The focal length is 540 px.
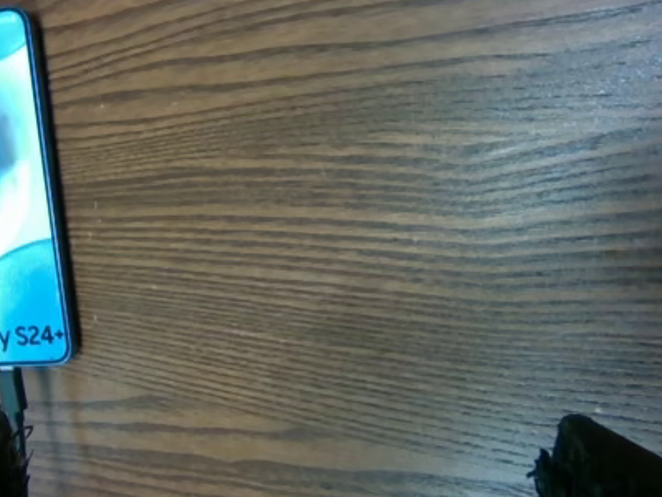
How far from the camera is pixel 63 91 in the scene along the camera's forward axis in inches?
8.77

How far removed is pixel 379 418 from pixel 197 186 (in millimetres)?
102

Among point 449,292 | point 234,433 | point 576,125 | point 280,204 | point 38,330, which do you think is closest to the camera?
point 576,125

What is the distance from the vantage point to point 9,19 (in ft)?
0.711

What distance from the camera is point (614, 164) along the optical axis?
0.131 metres

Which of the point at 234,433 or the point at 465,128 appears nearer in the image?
the point at 465,128

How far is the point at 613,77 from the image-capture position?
128 mm

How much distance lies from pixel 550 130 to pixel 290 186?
7.8 cm

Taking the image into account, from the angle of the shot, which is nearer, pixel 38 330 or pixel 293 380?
pixel 293 380

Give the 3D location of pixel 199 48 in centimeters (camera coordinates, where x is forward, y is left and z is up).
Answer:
(18.4, 4.6, 7.0)

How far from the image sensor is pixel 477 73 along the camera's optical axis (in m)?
0.142

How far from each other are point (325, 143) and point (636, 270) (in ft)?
0.296

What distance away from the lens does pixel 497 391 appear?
0.153 m

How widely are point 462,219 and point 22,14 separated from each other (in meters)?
0.200

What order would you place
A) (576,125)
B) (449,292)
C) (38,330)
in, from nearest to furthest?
(576,125) → (449,292) → (38,330)

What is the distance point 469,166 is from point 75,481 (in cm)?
24.6

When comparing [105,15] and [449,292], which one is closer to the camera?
[449,292]

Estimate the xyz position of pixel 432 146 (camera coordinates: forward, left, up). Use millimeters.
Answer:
(151, -28, 28)

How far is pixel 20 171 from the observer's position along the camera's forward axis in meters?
0.229

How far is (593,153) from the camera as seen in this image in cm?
13.2

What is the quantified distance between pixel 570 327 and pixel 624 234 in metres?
0.027

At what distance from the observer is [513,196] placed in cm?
14.3

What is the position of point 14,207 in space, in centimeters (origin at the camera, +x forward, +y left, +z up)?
(23.2, 14.3, 1.8)
